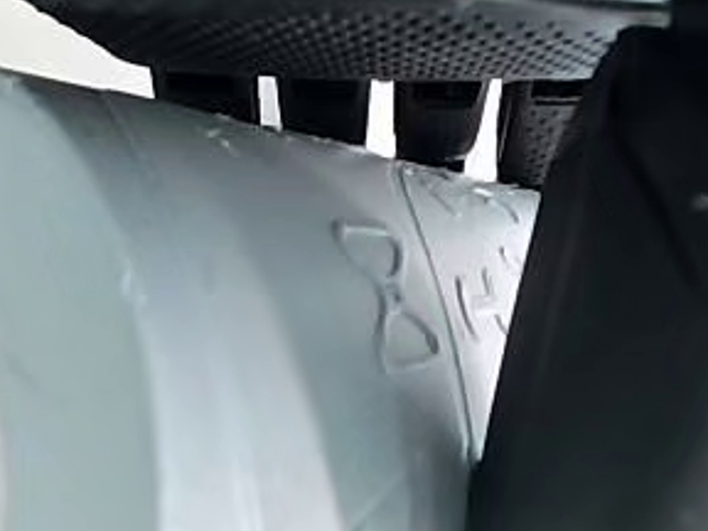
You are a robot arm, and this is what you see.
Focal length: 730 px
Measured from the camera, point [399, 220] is 8.5 centimetres away.
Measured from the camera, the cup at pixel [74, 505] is 6.1 centimetres away.
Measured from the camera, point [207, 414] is 5.9 centimetres away.
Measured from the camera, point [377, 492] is 7.1 centimetres away.
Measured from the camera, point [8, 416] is 6.6 centimetres away.
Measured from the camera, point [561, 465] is 6.3 centimetres away.
